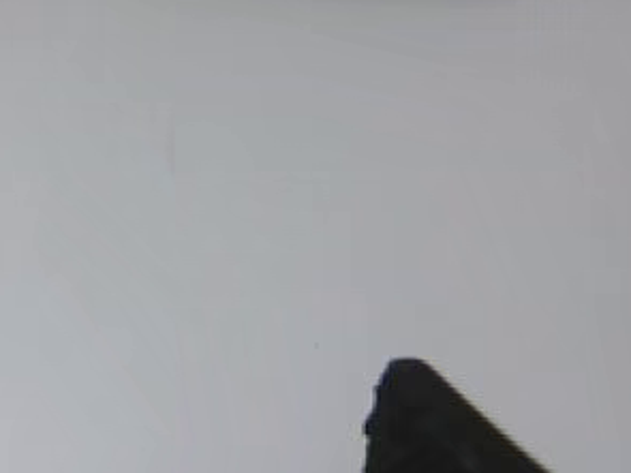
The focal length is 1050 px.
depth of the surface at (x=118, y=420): 365 mm.
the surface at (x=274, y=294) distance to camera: 403 mm.
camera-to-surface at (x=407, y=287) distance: 411 mm.
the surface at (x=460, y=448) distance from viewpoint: 99 mm.
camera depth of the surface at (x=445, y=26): 503 mm.
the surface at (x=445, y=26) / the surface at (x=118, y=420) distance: 249 mm.
